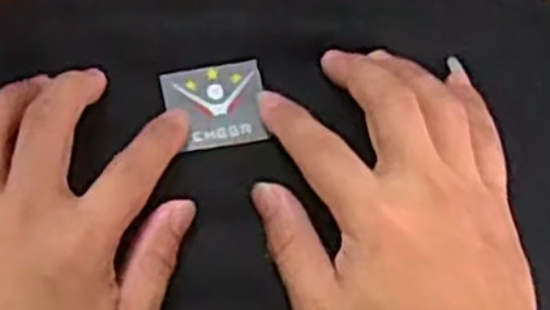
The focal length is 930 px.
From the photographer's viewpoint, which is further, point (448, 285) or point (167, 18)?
point (167, 18)

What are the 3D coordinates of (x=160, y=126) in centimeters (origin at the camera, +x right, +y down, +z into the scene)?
(-5.0, -1.2, 40.7)

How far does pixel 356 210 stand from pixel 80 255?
111 mm

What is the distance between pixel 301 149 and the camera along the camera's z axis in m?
0.397

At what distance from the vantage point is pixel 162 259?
0.386 m

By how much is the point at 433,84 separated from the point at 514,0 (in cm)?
7.9

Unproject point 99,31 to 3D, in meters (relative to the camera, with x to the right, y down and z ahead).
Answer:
(-0.080, -0.056, 0.417)

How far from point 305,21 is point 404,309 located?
14.5 cm

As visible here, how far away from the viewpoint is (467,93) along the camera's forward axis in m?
0.433

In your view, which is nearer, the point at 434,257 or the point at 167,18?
the point at 434,257

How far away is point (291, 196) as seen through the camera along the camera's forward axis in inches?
15.96

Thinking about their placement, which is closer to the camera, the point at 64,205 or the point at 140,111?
the point at 64,205

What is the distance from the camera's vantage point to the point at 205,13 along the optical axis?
429 mm

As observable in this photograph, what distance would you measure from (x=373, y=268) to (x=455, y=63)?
123 mm

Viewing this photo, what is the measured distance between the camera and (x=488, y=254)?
1.253 ft

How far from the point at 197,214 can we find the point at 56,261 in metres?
0.075

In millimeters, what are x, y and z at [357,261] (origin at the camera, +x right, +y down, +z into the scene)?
(33, 42, 373)

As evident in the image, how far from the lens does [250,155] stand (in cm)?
41.8

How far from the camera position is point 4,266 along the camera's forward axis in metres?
0.351

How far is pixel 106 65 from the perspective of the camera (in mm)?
417

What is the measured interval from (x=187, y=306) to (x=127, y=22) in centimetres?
13.1
